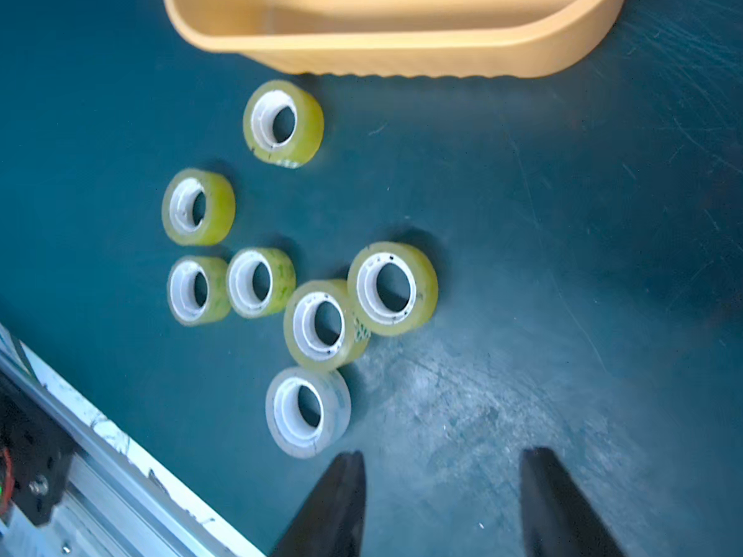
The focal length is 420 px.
Prompt: Taking the green-printed roll near 319,355 as zero, is the gripper's sideways error toward the camera's left or right?
Response: Right

Prompt: If a box is put right beside the green-printed roll near 319,355 on its right-hand side in the picture, is it horizontally closer to the tape roll near 191,231 than the green-printed roll near 319,355 is?
Response: No

